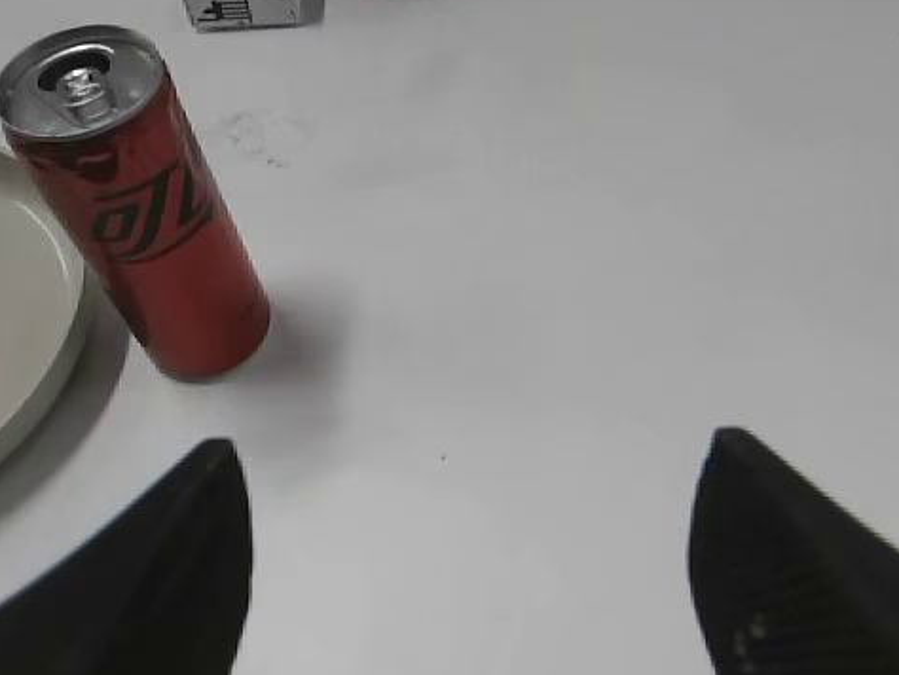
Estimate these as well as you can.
- What would you say the width of the can at <139, 209> is (m)? Number only.
= 0.052
- How far apart, point to point, are the can at <139, 209> and the plate at <55, 287> (m)? Number only.
= 0.128
